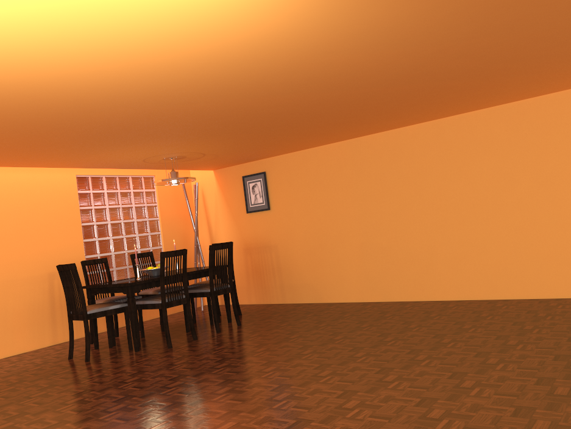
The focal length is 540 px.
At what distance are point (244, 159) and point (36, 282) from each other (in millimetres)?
2539

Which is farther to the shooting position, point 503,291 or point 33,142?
point 503,291

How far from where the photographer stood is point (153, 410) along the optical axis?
9.39ft

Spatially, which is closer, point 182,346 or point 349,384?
point 349,384

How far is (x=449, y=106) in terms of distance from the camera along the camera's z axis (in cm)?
453

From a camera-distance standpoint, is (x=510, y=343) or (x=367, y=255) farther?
(x=367, y=255)

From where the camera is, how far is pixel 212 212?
6.93 metres

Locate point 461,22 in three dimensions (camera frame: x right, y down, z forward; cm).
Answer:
(81, -89, 250)

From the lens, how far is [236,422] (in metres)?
2.52

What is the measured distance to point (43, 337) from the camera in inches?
209

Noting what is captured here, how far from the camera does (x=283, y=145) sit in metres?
5.54

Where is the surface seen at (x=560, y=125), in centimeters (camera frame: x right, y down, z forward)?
(228, -74, 449)

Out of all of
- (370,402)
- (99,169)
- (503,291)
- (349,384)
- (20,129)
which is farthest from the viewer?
(99,169)

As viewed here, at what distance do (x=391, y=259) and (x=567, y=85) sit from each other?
7.29ft

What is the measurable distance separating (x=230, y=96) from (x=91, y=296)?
254 cm

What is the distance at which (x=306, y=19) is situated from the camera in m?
2.24

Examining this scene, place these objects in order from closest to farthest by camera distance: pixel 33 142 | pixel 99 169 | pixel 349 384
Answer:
pixel 349 384, pixel 33 142, pixel 99 169

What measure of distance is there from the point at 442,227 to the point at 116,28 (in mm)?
3828

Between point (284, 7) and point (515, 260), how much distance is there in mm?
3569

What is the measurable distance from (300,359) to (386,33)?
2.12 m

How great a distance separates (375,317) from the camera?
473cm

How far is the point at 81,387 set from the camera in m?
3.55

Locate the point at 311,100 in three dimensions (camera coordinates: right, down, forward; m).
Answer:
(0.17, -0.78, 3.69)
